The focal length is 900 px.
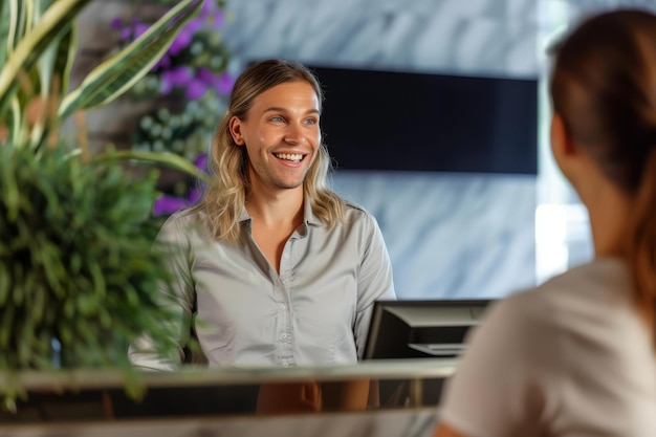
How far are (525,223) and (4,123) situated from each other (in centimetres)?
411

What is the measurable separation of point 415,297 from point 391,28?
148cm

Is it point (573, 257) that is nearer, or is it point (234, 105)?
point (234, 105)

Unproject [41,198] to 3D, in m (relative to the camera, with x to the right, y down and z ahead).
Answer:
(-0.38, -0.03, 1.20)

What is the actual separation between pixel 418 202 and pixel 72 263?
156 inches

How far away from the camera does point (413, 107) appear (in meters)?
4.82

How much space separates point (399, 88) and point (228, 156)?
7.64 ft

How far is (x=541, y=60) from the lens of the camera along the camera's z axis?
5.21 meters

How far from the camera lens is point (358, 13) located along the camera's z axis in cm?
485

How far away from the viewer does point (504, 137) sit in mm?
5102

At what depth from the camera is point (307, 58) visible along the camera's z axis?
4727mm

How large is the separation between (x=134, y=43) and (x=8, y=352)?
690mm

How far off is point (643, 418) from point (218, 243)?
1.62 metres

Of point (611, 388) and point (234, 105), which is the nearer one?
point (611, 388)

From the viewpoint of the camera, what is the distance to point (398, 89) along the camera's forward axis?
482 centimetres

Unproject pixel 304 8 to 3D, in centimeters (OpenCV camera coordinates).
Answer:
(-12, -110, 473)

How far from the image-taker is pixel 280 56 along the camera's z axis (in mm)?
4688

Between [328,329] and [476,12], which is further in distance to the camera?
[476,12]

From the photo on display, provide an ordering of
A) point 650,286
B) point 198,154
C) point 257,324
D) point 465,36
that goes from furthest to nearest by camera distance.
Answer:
1. point 465,36
2. point 198,154
3. point 257,324
4. point 650,286

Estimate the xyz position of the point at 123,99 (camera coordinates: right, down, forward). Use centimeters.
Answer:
(-99, -58, 437)

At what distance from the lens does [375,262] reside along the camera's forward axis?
8.45 ft

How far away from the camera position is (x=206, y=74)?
14.3 feet

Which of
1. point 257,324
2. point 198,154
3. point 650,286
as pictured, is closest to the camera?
point 650,286
